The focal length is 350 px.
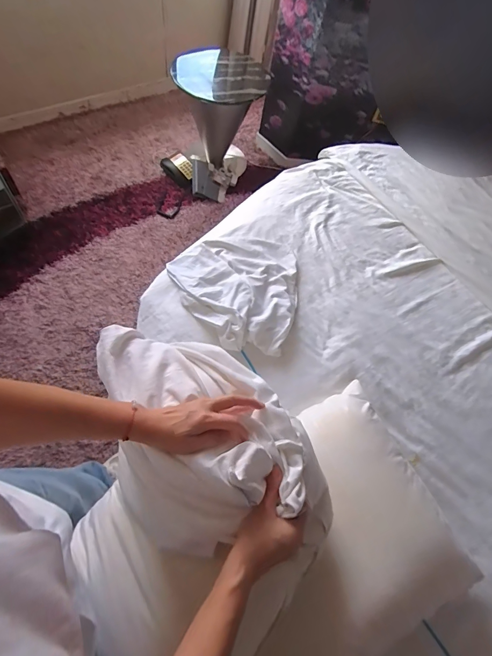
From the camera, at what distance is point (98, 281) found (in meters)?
1.61

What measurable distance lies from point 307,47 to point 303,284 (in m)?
1.21

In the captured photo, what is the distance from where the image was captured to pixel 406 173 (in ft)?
4.46

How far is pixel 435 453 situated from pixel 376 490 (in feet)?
0.85

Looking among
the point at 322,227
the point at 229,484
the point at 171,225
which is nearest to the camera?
the point at 229,484

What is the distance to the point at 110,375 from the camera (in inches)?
22.18

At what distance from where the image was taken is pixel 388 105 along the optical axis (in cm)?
163.5

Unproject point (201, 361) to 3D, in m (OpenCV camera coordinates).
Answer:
(-0.078, 0.054, 0.623)

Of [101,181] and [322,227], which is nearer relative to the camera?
[322,227]

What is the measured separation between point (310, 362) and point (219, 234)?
0.53 m

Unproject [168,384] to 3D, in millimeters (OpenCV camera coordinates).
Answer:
(-124, 86, 572)

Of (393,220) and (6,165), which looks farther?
(6,165)

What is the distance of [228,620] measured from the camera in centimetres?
39.5

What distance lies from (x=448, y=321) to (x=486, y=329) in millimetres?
115

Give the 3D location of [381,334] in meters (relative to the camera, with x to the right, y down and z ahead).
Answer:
(0.388, 0.014, 1.038)

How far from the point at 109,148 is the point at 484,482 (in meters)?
2.25

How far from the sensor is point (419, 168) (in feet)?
4.53

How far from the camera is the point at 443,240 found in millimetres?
1226

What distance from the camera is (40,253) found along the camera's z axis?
5.281ft

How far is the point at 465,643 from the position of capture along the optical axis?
0.77m

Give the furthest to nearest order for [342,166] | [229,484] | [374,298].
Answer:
[342,166] → [374,298] → [229,484]

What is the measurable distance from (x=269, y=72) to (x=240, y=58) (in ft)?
0.94

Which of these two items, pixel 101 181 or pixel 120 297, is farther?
pixel 101 181
